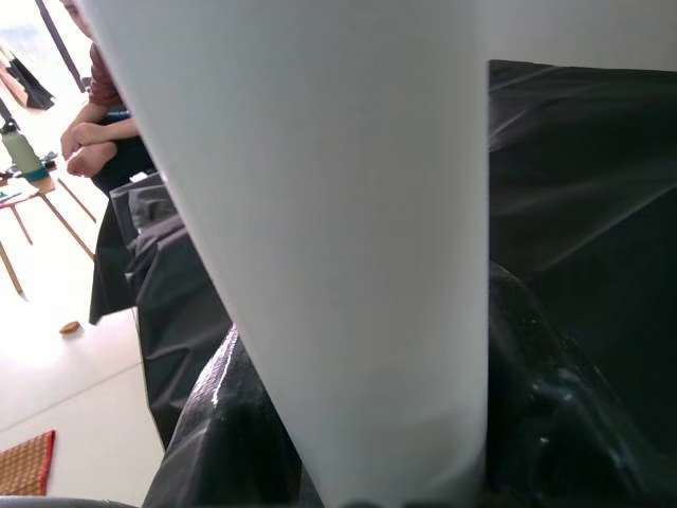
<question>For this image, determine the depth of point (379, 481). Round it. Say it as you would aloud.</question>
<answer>Six centimetres</answer>
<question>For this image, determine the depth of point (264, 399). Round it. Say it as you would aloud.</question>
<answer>Six centimetres</answer>
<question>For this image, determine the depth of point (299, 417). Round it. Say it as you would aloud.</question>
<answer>Six centimetres</answer>
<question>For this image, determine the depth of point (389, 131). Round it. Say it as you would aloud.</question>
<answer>Five centimetres</answer>
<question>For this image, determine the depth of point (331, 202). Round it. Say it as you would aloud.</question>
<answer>Five centimetres</answer>
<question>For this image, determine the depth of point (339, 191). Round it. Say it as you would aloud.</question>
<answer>Five centimetres</answer>
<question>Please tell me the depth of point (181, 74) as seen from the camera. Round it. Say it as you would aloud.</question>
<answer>Five centimetres</answer>
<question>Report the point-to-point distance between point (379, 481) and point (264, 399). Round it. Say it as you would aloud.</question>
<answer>Two centimetres</answer>
